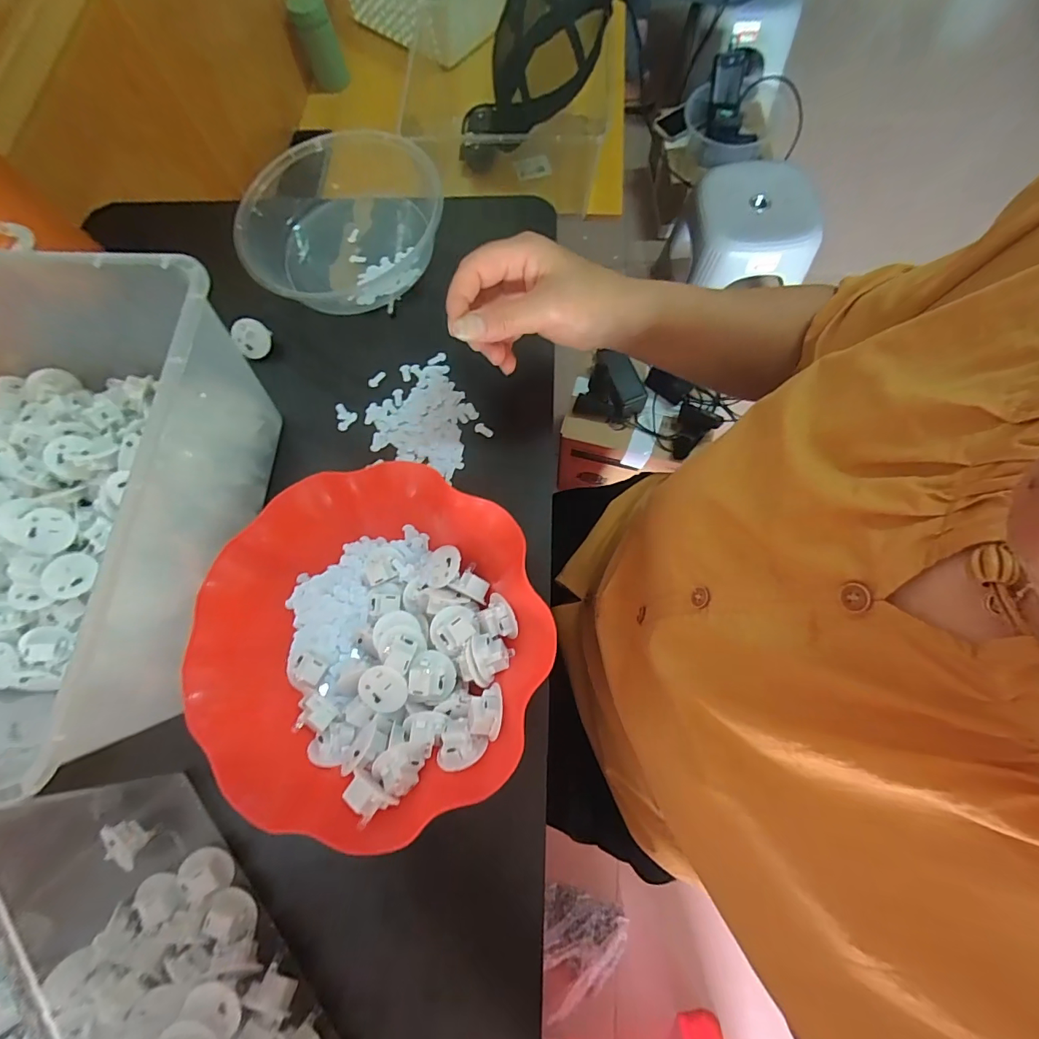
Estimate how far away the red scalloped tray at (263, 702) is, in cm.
31.5
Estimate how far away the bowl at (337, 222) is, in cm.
42.6
